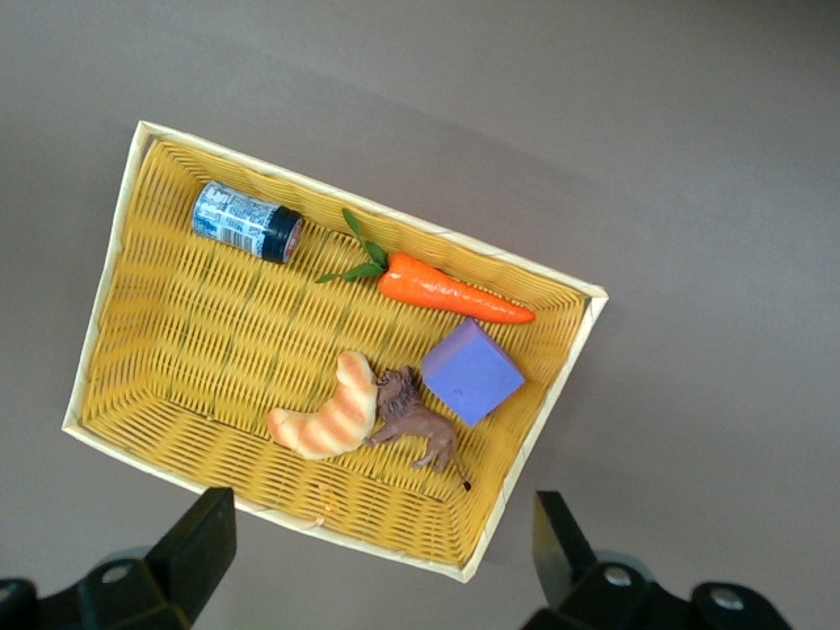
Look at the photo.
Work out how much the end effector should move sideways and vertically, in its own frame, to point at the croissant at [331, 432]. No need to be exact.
7 cm left and 8 cm down.
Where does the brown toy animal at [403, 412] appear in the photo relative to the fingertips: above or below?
Above.
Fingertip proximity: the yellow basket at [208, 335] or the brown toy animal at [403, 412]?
The brown toy animal.
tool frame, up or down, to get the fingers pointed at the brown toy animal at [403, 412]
Down.
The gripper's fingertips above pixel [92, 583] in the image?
Yes.
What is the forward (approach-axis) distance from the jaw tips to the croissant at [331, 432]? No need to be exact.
29 cm.
